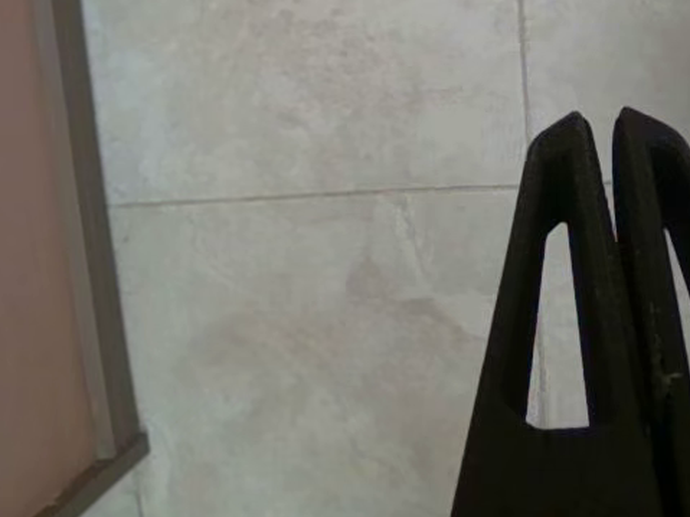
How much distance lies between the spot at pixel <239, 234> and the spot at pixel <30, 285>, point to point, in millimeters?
Around 135 millimeters, point to point.

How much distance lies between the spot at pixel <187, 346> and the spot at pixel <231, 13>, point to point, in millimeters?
Around 241 millimeters, point to point.

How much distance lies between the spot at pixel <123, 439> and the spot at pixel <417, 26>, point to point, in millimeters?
Around 367 millimeters, point to point.

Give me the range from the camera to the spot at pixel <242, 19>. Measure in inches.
Depth: 25.8 inches.

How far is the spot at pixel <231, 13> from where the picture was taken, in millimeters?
657 millimeters from the camera.

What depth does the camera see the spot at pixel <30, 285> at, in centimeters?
The spot at pixel <30, 285> sits about 64.9 centimeters away.

